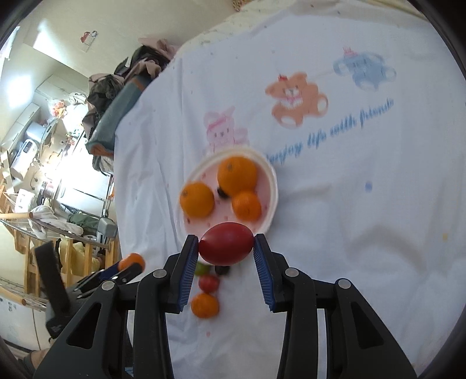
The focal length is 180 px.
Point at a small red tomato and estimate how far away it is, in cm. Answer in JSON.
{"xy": [209, 283], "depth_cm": 24.4}
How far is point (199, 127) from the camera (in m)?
0.409
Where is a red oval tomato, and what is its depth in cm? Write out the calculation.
Location: (226, 243)
Endpoints: (202, 258), (250, 230)
Size in the image = √((250 − 202)² + (258 − 230)²) = 56 px
True size ≈ 4.1 cm
Distance = focal length × true size / size in the image = 180 × 4.1 / 56 = 13.2 cm
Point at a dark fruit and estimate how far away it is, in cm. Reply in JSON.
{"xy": [223, 271], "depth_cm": 24.5}
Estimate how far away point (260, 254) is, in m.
0.101
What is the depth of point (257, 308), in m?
0.200
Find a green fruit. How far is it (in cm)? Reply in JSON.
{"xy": [202, 268], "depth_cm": 26.3}
